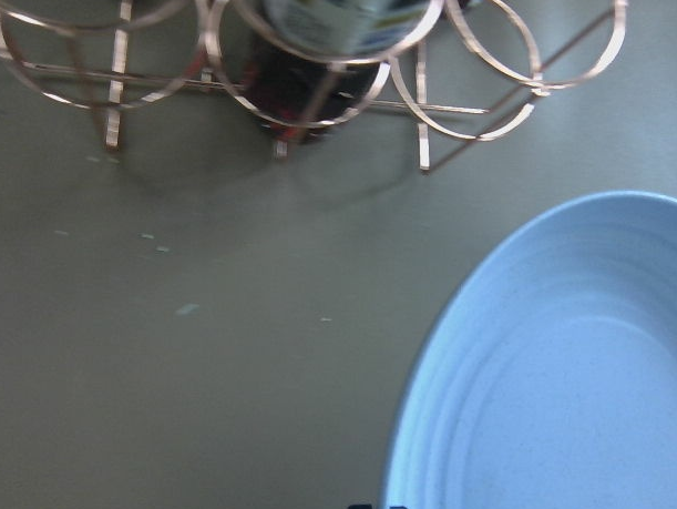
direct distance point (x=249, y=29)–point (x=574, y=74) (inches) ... 9.2
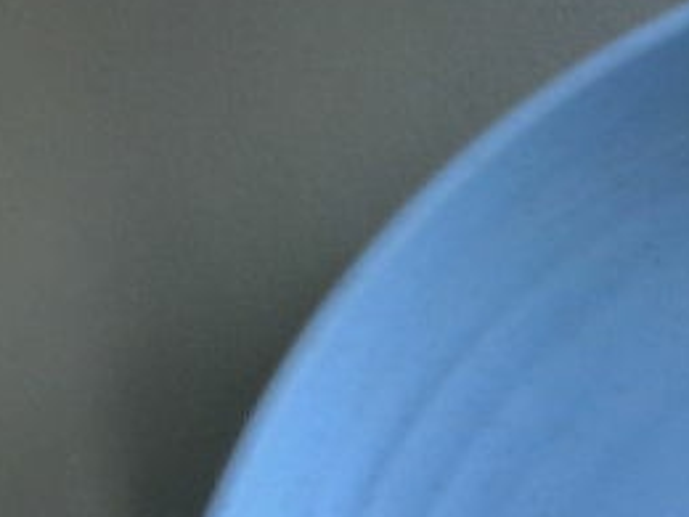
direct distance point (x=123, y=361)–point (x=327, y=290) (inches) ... 1.2
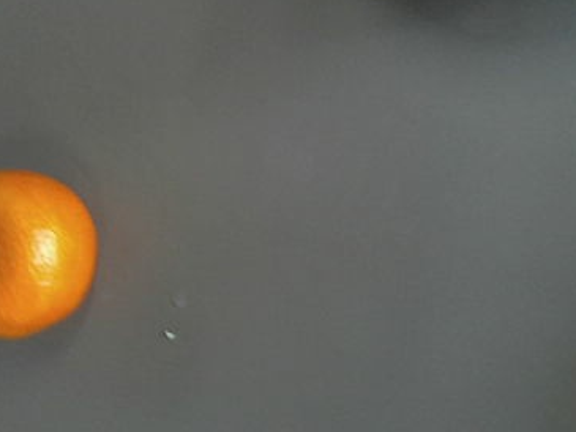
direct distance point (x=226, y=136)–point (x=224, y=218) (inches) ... 1.5
